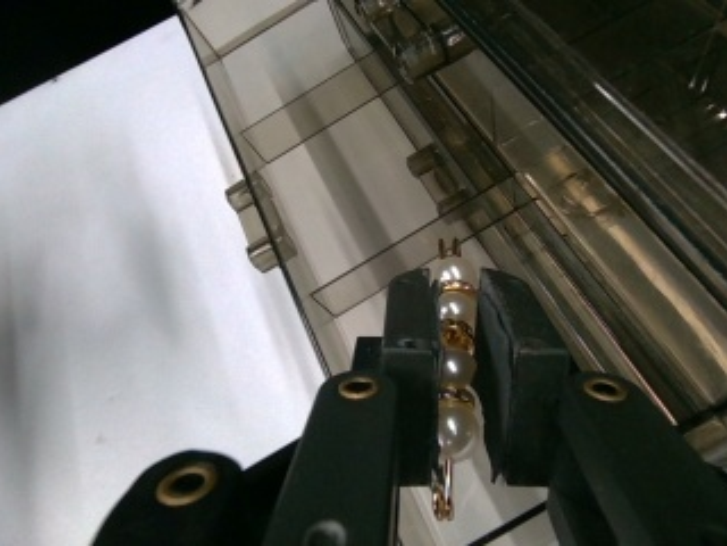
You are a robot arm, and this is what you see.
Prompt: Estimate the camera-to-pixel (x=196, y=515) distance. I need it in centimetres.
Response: I'd estimate 5 cm.

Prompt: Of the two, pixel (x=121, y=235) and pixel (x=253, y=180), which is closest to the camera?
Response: Pixel (x=253, y=180) is closer to the camera.

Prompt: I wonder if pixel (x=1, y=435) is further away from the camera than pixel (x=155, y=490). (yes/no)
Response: yes

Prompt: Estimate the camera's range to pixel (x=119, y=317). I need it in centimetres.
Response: Maybe 23 cm.

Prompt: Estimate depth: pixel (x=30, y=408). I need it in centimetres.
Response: Depth: 22 cm.

